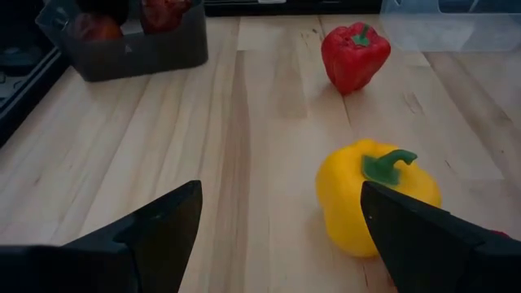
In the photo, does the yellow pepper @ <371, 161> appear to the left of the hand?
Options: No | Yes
No
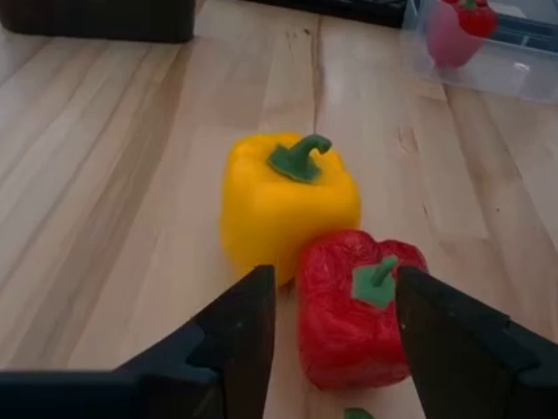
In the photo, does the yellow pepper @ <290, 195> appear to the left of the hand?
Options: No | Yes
Yes
